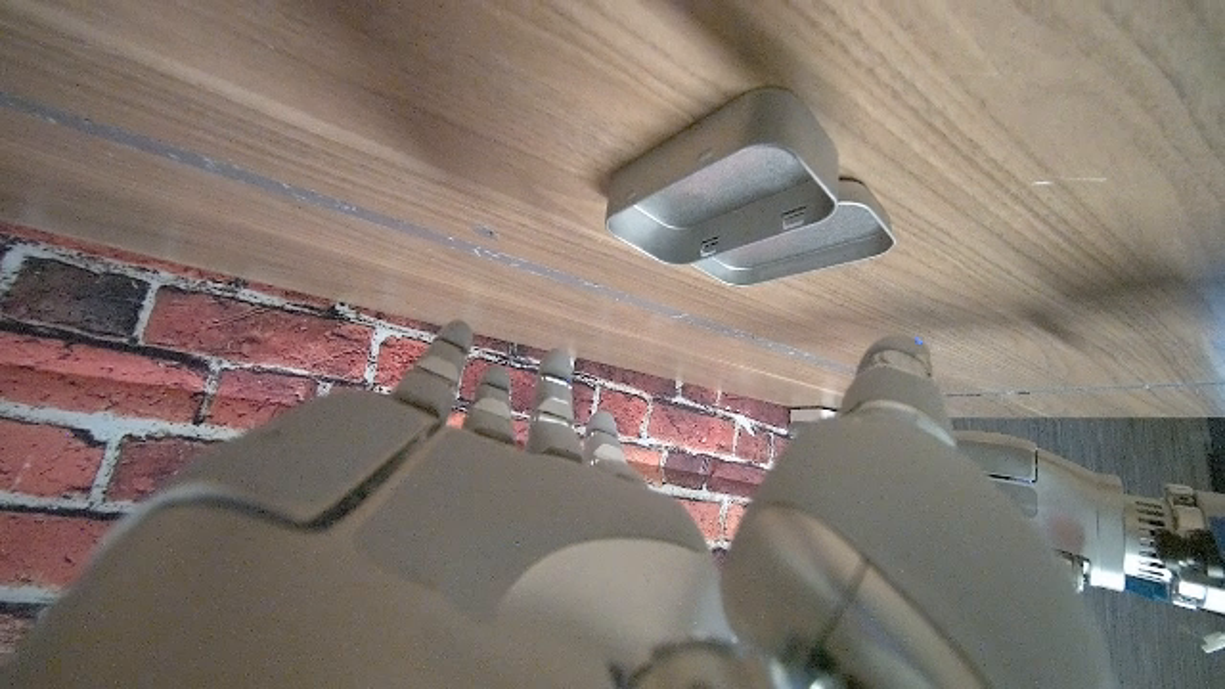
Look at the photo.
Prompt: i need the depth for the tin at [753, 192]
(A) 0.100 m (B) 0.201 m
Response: B

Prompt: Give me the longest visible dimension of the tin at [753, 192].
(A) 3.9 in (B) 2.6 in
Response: A

